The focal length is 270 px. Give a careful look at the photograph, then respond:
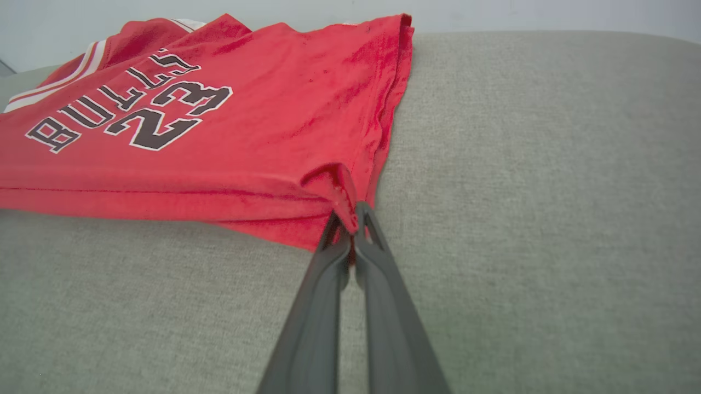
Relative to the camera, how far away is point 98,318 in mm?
143

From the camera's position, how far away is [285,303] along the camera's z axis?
136 mm

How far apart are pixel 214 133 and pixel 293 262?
11.6cm

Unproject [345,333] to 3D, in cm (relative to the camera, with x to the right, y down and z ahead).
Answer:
(-0.2, 6.6, 12.5)

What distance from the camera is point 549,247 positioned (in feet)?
0.452

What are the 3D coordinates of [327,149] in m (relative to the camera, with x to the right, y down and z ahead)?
(-0.015, -0.030, 0.178)

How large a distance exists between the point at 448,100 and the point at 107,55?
34.8 cm

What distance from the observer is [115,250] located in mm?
164

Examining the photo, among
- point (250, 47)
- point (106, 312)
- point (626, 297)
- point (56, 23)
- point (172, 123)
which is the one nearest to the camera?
point (626, 297)

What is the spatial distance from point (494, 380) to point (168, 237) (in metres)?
0.190

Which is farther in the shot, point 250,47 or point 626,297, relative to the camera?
point 250,47

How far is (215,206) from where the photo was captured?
156mm

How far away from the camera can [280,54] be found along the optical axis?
259 millimetres

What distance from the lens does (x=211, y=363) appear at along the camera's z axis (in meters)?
0.127

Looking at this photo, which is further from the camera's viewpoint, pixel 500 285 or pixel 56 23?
pixel 56 23

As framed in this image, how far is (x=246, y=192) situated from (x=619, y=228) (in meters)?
0.207

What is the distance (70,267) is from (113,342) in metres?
0.066

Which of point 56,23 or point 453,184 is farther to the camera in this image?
point 56,23

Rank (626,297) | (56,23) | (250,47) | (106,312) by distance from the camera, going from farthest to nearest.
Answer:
(56,23) > (250,47) > (106,312) > (626,297)

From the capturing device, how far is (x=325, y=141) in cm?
18.3

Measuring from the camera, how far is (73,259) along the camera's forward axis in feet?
0.542

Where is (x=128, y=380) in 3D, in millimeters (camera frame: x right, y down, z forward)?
(-110, 93, 127)

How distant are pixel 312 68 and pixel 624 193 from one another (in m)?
0.239
